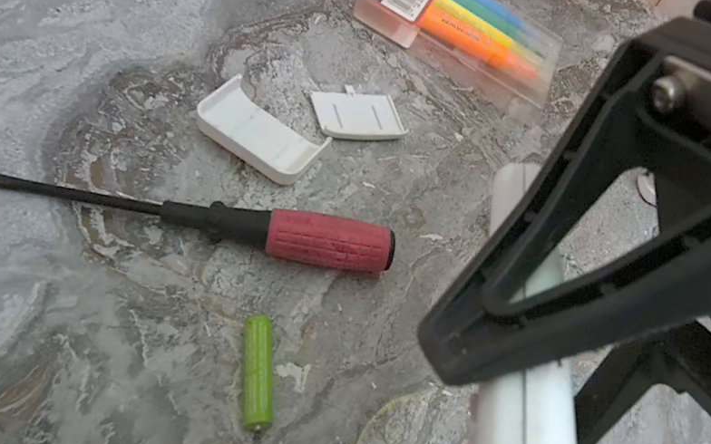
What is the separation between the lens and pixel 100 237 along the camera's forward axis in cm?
28.2

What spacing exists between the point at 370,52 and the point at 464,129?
7.4cm

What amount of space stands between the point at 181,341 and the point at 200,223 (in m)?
0.049

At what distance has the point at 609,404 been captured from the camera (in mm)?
151

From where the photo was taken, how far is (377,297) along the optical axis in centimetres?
29.9

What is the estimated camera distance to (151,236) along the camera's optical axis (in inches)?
11.37

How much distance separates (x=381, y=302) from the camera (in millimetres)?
298

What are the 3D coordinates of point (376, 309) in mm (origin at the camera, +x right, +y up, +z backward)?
(13, -39, -295)

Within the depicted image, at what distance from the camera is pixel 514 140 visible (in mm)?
393

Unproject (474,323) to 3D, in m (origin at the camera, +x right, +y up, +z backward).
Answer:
(0.022, -0.017, -0.108)

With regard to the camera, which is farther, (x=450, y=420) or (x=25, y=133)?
(x=25, y=133)

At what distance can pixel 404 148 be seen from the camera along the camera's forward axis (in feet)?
1.181

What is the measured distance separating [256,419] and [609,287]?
0.177 m

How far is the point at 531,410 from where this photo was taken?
0.100 m

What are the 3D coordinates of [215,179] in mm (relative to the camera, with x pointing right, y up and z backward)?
(-60, 17, -314)

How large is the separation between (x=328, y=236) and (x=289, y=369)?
0.185ft

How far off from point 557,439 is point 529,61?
366 millimetres

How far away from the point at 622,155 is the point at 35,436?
0.687 ft

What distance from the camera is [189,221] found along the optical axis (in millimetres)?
288
